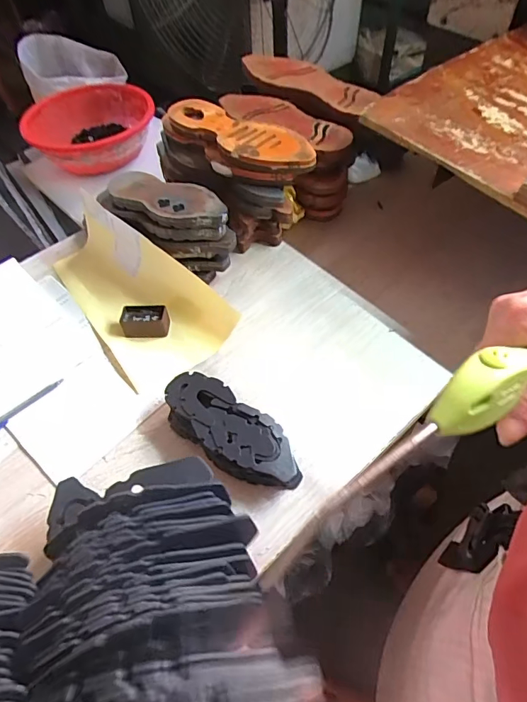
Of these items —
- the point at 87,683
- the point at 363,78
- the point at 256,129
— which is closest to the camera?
the point at 87,683

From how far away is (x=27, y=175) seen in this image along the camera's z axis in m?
1.594

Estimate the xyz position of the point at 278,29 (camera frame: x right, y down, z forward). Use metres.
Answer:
(0.043, -0.902, 1.276)

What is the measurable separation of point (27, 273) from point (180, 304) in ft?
1.015

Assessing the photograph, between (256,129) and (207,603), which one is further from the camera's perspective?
(256,129)

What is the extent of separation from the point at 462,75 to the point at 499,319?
60.7 cm

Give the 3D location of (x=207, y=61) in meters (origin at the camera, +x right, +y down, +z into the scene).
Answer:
(-0.143, -0.745, 1.173)

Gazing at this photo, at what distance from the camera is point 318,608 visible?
104.7 centimetres

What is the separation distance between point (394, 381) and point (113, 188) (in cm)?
51.7

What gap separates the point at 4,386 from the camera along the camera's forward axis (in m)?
0.664

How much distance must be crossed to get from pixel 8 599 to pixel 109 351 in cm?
47.9

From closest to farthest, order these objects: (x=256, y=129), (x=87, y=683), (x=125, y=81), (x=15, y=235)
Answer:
(x=87, y=683) < (x=256, y=129) < (x=15, y=235) < (x=125, y=81)

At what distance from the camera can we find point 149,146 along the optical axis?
4.939 ft

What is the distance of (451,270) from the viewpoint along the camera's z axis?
2.506ft

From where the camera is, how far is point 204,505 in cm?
25.8

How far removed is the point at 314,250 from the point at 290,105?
0.890 feet

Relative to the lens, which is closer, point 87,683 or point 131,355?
point 87,683

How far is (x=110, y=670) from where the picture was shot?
0.190 meters

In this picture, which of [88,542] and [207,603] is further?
[88,542]

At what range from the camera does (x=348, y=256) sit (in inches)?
30.88

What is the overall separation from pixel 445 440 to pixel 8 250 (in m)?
1.270

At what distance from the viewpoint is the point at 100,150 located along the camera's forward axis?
137.5cm

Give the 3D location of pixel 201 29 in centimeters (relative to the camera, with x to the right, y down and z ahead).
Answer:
(-15.4, -80.0, 113.2)
